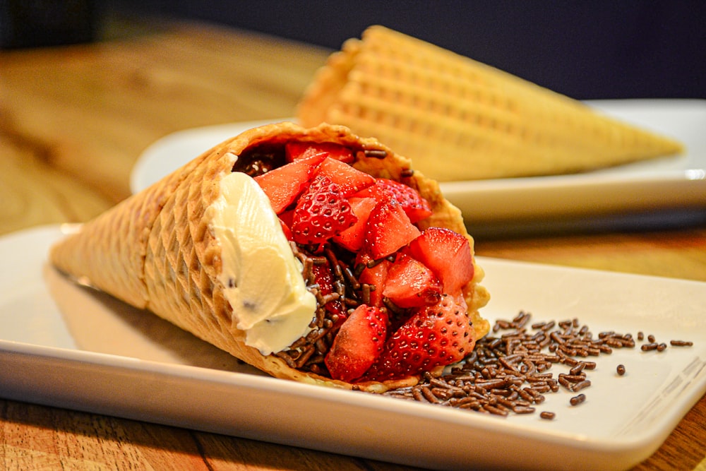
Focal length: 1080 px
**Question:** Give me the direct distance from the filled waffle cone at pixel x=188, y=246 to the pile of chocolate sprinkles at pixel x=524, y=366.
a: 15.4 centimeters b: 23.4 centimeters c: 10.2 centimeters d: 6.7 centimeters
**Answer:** c

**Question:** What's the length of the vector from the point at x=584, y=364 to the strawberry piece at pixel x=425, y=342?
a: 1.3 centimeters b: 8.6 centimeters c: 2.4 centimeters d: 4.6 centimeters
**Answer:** d

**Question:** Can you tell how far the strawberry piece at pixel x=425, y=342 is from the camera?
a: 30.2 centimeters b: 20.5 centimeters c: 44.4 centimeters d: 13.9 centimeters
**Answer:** a

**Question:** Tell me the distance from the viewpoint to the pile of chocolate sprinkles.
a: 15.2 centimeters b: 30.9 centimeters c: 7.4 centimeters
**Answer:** b

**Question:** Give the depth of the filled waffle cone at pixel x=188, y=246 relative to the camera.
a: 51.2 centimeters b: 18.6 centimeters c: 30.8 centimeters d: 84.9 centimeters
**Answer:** c

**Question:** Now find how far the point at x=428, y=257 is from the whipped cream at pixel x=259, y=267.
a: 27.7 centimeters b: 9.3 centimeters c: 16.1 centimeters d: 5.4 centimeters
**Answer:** d

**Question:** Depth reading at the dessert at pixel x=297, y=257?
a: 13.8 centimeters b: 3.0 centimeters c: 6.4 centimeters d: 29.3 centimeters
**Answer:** d

